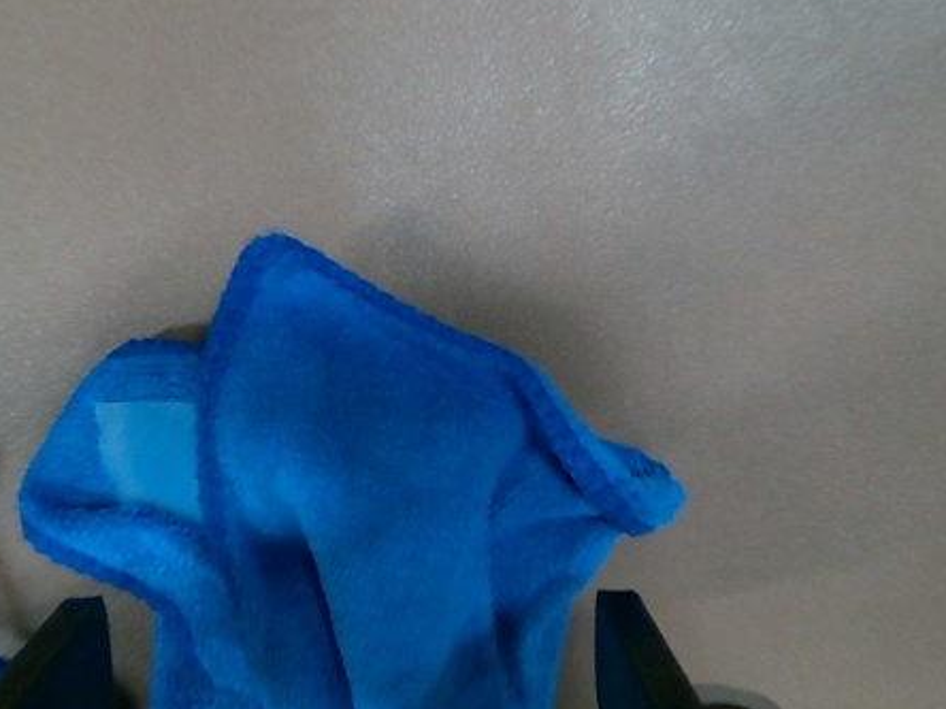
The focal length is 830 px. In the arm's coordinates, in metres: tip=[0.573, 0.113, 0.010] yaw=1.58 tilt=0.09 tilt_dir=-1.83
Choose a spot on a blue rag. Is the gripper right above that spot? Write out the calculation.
Blue rag: at (356, 507)
Spot straight below the gripper: (353, 609)
Gap right in the image ≈ 0.004 m
Gap up in the image ≈ 0.029 m
Image right, in the arm's axes = (cos(yaw), sin(yaw)) = (cos(1.58), sin(1.58)) = (-0.009, 1.000)
Image up, in the arm's axes = (-sin(yaw), cos(yaw)) = (-1.000, -0.009)
Move = gap right × image right + gap up × image up = 0.004 × (-0.009, 1.000) + 0.029 × (-1.000, -0.009) = (-0.029, 0.004) m
New position = tip + move = (0.573, 0.113) + (-0.029, 0.004) = (0.544, 0.117) m
Length of the move = √((-0.029)² + 0.004²) = 0.029 m
Lined up (within 0.02 m)? 0.029 ≥ 0.02, so no
